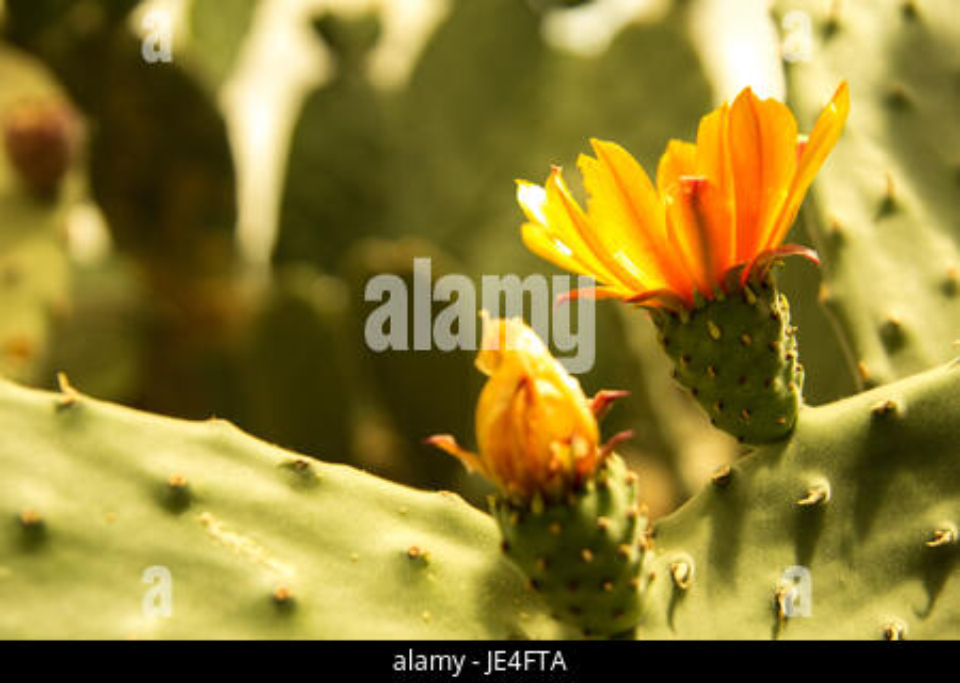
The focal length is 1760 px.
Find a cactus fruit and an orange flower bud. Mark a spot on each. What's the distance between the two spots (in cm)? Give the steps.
Cactus fruit: pixel (583, 549), depth ≈ 37.7 cm
Orange flower bud: pixel (530, 417), depth ≈ 36.9 cm
Difference across the image ≈ 3.1 cm
Depth difference = 37.7 - 36.9 = 0.8 cm
Straight-line distance = √(difference across the image² + depth difference²) = √(3.1² + 0.8²) = 3.2 cm
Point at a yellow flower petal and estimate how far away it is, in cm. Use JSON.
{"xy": [760, 167], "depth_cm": 39.9}
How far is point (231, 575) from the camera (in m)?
0.397
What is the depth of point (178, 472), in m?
0.407
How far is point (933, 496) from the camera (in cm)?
41.9
